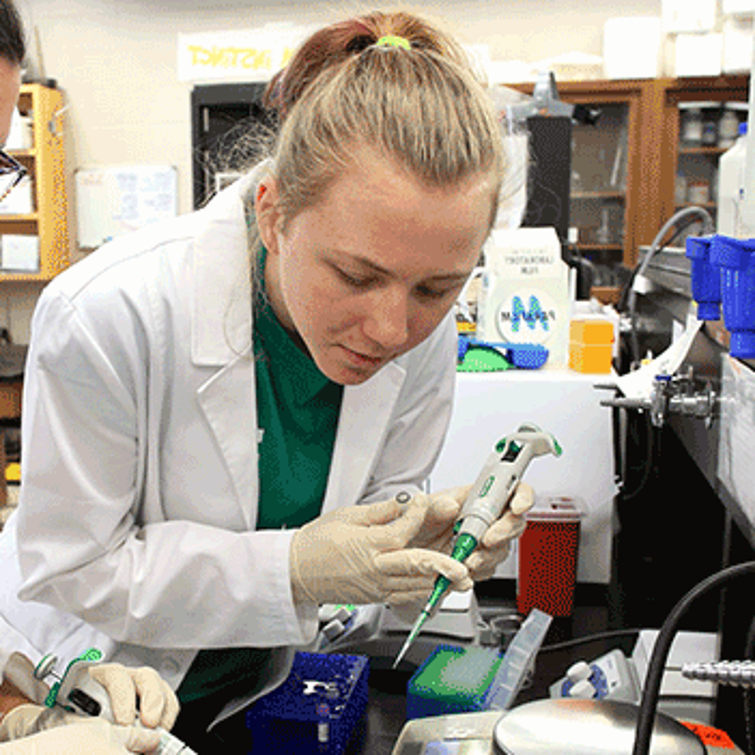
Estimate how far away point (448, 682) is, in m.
1.187
